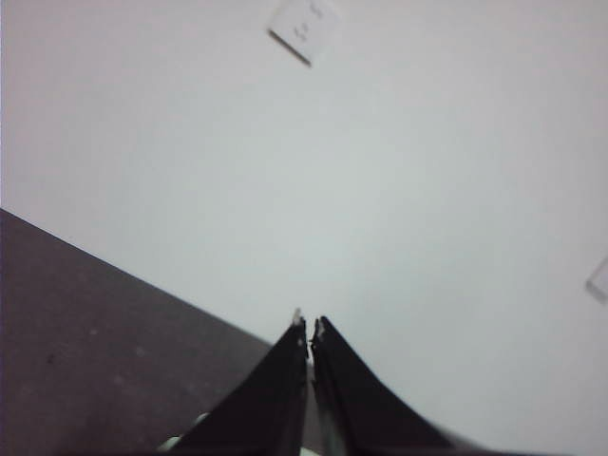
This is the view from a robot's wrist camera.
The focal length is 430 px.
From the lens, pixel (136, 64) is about 65.4 centimeters away.
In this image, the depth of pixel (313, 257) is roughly 81.6 centimeters.
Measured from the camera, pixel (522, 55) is 78.2 centimeters away.
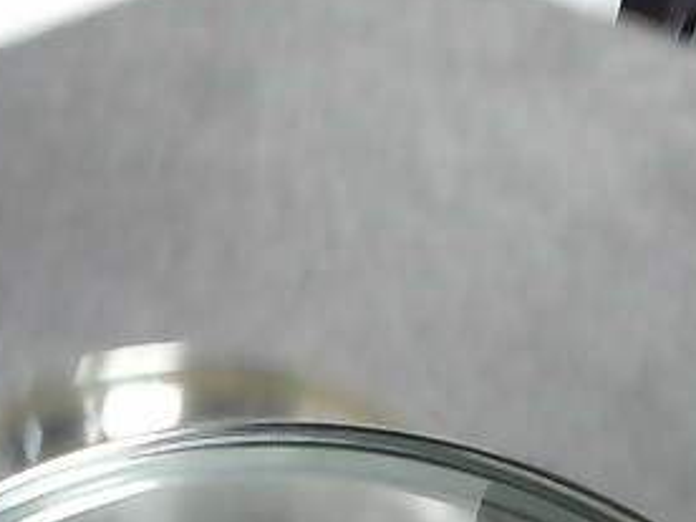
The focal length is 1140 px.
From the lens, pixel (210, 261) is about 58.5 centimeters away.
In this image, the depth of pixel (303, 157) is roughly 67.8 centimeters.
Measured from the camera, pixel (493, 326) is 56.4 centimeters away.
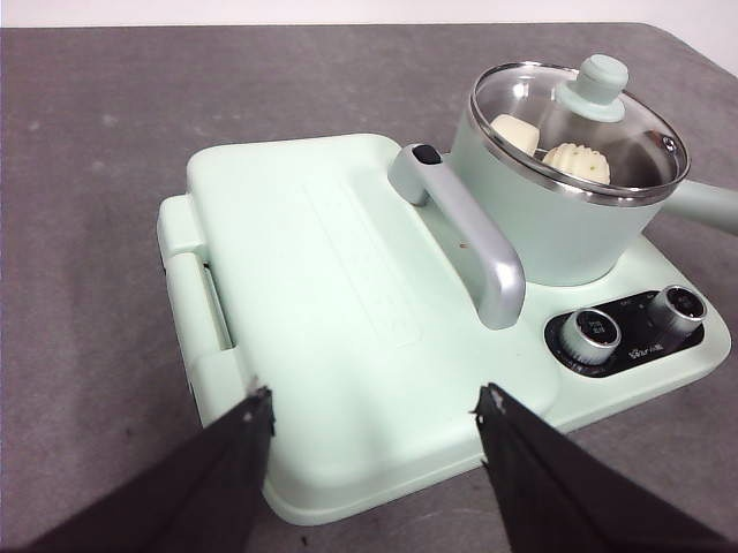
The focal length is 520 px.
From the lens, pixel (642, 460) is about 36.6 centimeters away.
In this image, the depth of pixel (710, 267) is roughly 52.9 centimeters.
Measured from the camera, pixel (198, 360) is 27.1 centimeters away.
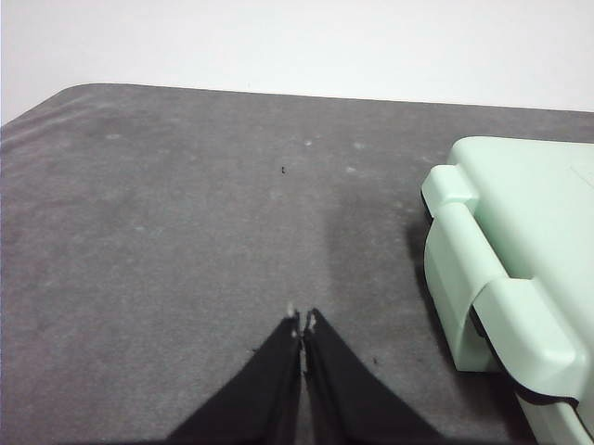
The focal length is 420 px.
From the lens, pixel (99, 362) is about 24.4 centimeters away.
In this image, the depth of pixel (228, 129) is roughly 55.1 centimeters.
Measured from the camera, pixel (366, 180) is 45.4 centimeters away.
